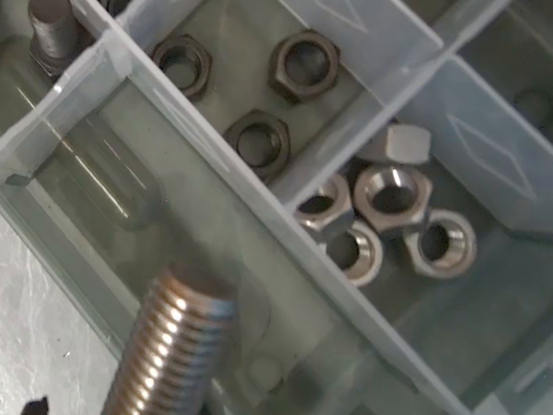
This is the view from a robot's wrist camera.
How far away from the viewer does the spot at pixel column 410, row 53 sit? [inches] 6.4 inches or so.
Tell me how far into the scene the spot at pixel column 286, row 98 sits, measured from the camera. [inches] Looks like 7.8 inches.
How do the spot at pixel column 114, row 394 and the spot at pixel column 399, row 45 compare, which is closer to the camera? The closer one is the spot at pixel column 114, row 394.
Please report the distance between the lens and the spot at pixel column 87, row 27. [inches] It's 6.7 inches away.
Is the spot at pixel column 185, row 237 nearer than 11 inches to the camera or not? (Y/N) Y
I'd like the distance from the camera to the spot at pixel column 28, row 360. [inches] The depth is 7.2 inches.
